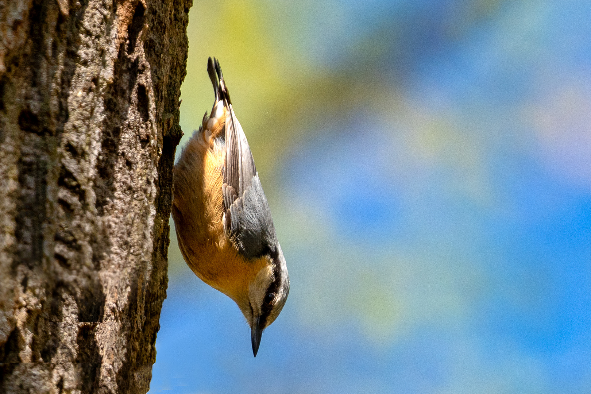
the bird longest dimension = 12.9 cm
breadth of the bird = 4.1 cm
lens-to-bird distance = 33.4 cm
